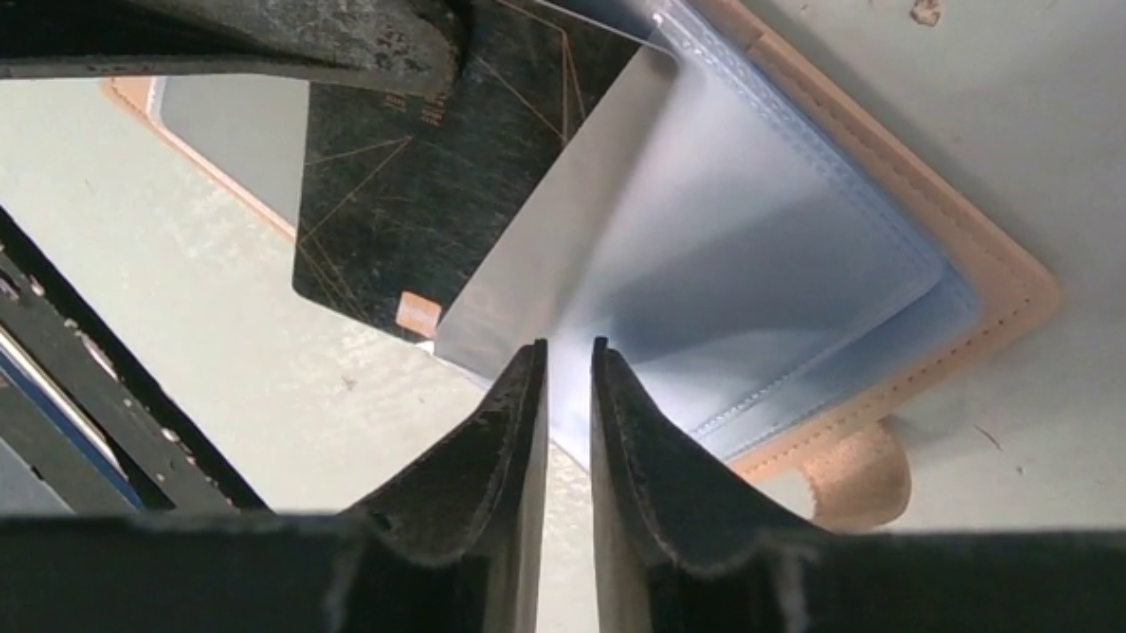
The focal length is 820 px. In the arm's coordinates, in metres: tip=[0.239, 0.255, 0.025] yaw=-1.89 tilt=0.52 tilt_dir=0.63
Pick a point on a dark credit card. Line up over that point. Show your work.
Dark credit card: pixel (429, 173)
Spot straight below the gripper: (598, 316)
Error right in the picture ≈ -0.026 m
Error up in the picture ≈ 0.033 m
Picture right, in the arm's axes = (cos(yaw), sin(yaw)) = (cos(-1.89), sin(-1.89)) = (-0.314, -0.949)
Picture up, in the arm's axes = (-sin(yaw), cos(yaw)) = (0.949, -0.314)
Move = error right · picture right + error up · picture up = -0.026 · (-0.314, -0.949) + 0.033 · (0.949, -0.314) = (0.039, 0.014) m
New position = tip + move = (0.239, 0.255) + (0.039, 0.014) = (0.278, 0.269) m
Length of the move = √(0.039² + 0.014²) = 0.041 m
Lined up before the move (within 0.02 m)? 0.041 ≥ 0.02, so no
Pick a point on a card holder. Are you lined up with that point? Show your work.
Card holder: pixel (1007, 287)
Spot straight below the gripper: (598, 316)
Error right in the picture ≈ 0.066 m
Error up in the picture ≈ 0.028 m
Picture right, in the arm's axes = (cos(yaw), sin(yaw)) = (cos(-1.89), sin(-1.89)) = (-0.314, -0.949)
Picture up, in the arm's axes = (-sin(yaw), cos(yaw)) = (0.949, -0.314)
Move = error right · picture right + error up · picture up = 0.066 · (-0.314, -0.949) + 0.028 · (0.949, -0.314) = (0.006, -0.071) m
New position = tip + move = (0.239, 0.255) + (0.006, -0.071) = (0.245, 0.184) m
Length of the move = √(0.006² + (-0.071)²) = 0.071 m
Lined up (within 0.02 m)? 0.071 ≥ 0.02, so no
